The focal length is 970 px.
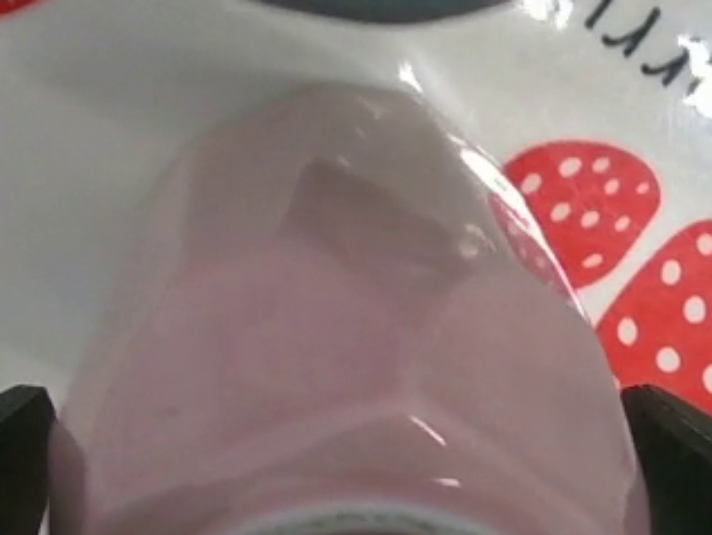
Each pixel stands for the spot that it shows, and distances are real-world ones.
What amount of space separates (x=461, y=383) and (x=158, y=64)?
11.3 cm

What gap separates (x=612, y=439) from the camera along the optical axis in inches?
4.08

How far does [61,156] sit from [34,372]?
0.048 meters

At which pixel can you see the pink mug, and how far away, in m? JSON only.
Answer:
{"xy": [342, 286], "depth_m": 0.105}

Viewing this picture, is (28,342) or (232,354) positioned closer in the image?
(232,354)

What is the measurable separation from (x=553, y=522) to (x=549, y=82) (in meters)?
0.117

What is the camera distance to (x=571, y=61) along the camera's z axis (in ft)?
0.612

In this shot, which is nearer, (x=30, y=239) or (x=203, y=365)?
(x=203, y=365)

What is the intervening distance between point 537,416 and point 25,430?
0.246 ft

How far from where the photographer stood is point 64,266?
197 mm

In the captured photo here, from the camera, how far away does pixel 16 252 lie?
0.196 meters

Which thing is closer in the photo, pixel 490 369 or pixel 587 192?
pixel 490 369

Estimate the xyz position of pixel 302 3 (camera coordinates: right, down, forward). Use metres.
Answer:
(-0.006, -0.027, 0.099)

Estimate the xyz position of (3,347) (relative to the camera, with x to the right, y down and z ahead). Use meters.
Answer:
(-0.074, 0.017, 0.203)

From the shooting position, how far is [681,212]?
7.77 inches

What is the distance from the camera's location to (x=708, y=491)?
0.373 feet

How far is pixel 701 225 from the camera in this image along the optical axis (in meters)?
0.199

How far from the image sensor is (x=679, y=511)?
0.403ft
